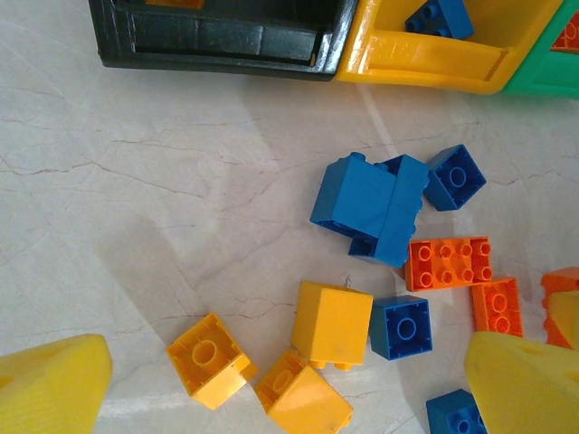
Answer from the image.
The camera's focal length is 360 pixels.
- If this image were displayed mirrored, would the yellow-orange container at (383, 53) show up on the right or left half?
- Left
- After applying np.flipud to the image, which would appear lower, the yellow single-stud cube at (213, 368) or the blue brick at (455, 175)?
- The blue brick
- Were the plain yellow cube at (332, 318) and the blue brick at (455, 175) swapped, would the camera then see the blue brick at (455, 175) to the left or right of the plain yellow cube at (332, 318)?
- Left
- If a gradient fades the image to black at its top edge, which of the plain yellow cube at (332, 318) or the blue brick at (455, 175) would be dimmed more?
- The blue brick
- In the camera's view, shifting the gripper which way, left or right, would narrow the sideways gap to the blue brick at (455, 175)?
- Right
